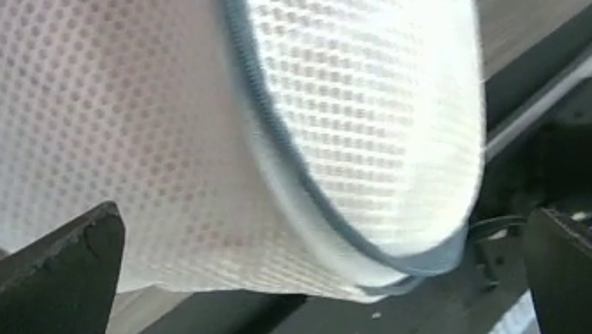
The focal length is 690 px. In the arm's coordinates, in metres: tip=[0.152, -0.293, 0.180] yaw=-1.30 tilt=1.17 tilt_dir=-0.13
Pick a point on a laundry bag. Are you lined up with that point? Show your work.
Laundry bag: at (197, 18)
Spot straight below the gripper: (186, 224)
Gap right in the picture ≈ -0.015 m
Gap up in the picture ≈ 0.050 m
Picture right, in the arm's axes = (cos(yaw), sin(yaw)) = (cos(-1.30), sin(-1.30)) = (0.267, -0.964)
Picture up, in the arm's axes = (-sin(yaw), cos(yaw)) = (0.964, 0.267)
Move = gap right · picture right + gap up · picture up = -0.015 · (0.267, -0.964) + 0.050 · (0.964, 0.267) = (0.044, 0.028) m
Goal = tip + move = (0.152, -0.293) + (0.044, 0.028) = (0.196, -0.265) m
Distance to move = √(0.044² + 0.028²) = 0.052 m
Lined up (within 0.02 m)? 0.052 ≥ 0.02, so no
